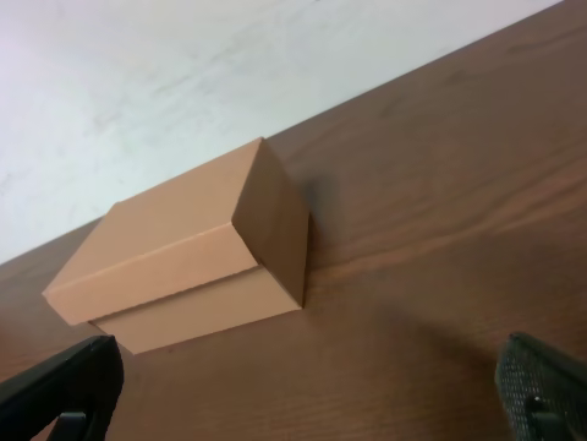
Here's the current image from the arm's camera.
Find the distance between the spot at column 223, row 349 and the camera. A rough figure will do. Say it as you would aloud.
three hundred forty millimetres
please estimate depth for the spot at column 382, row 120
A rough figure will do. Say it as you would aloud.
four hundred ninety-three millimetres
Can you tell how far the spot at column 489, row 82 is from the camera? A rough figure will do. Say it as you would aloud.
four hundred thirty-two millimetres
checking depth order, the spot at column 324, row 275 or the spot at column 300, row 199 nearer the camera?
the spot at column 324, row 275
